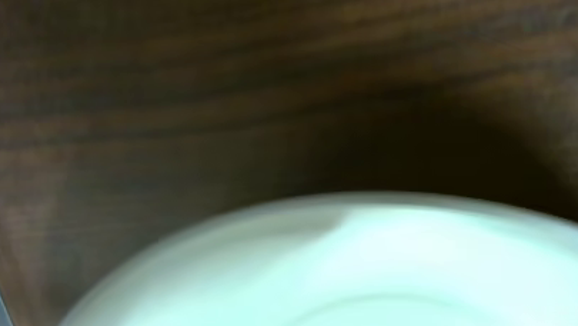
Depth to the point at (207, 205), please.
A. 14.7cm
B. 8.2cm
=> A. 14.7cm
Estimate depth: the point at (330, 250).
A. 4.5cm
B. 7.7cm
C. 22.1cm
D. 13.0cm
=> D. 13.0cm
Work out how far the point at (207, 205) is from the point at (401, 315).
A. 14.0cm
B. 28.9cm
C. 3.3cm
D. 6.8cm
=> D. 6.8cm
Who is nearer to the camera, the point at (460, 3) or the point at (63, 240)?
A. the point at (63, 240)
B. the point at (460, 3)
=> B. the point at (460, 3)
